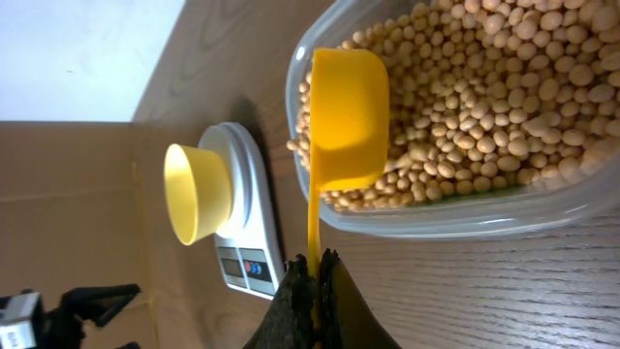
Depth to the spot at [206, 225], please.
34.2 cm

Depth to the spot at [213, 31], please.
45.8 cm

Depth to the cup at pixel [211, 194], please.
33.7 cm

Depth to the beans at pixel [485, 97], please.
13.8 cm

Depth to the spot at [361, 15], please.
16.0 cm

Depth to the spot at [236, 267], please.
41.7 cm

